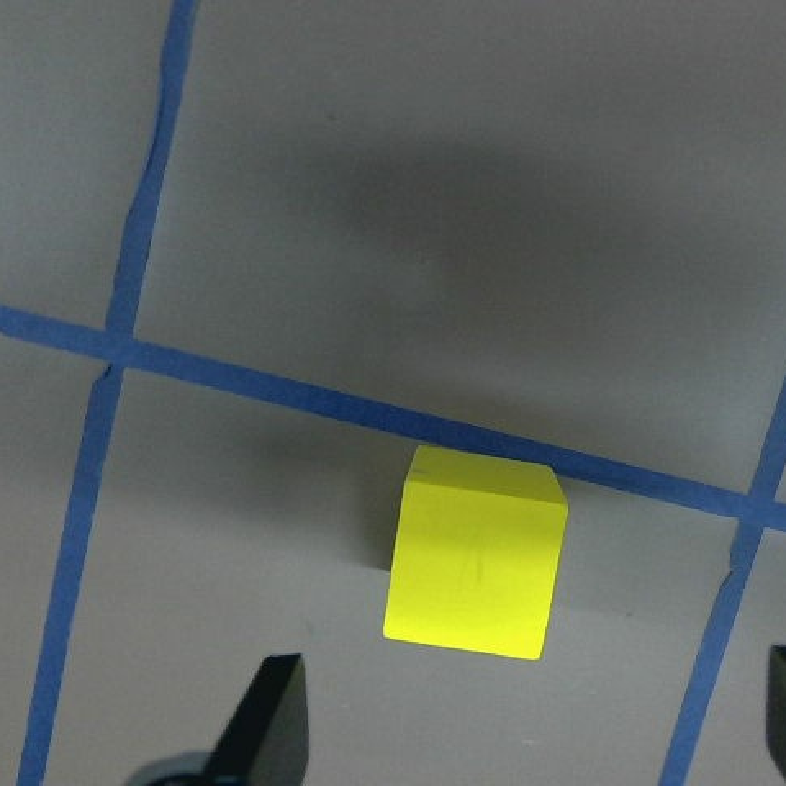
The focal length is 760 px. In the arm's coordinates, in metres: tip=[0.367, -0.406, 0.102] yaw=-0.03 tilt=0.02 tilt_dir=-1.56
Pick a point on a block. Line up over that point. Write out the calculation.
Block: at (477, 552)
Where the gripper would land: (517, 579)
Gap right in the picture ~ -0.011 m
Gap up in the picture ~ 0.008 m
Picture right, in the arm's axes = (cos(yaw), sin(yaw)) = (cos(-0.03), sin(-0.03)) = (1.000, -0.030)
Picture up, in the arm's axes = (-sin(yaw), cos(yaw)) = (0.030, 1.000)
Move = gap right * picture right + gap up * picture up = -0.011 * (1.000, -0.030) + 0.008 * (0.030, 1.000) = (-0.011, 0.008) m
New position = tip + move = (0.367, -0.406) + (-0.011, 0.008) = (0.356, -0.398) m
Length of the move = sqrt((-0.011)**2 + 0.008**2) = 0.014 m
Lined up before the move (within 0.02 m)? 0.014 < 0.02, so yes
